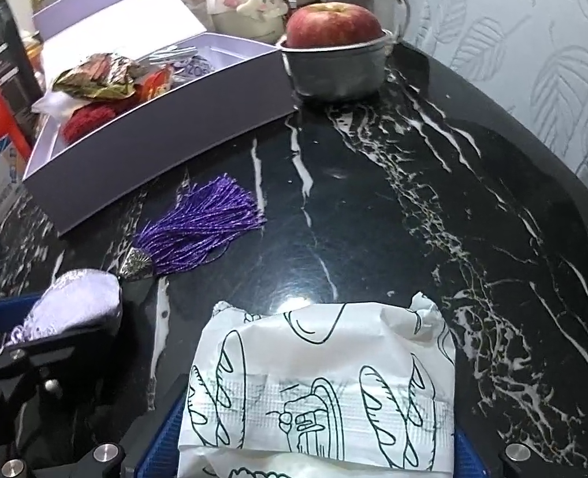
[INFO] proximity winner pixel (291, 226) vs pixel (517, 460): pixel (517, 460)
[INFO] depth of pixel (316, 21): 9 inches
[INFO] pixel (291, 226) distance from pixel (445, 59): 17 inches
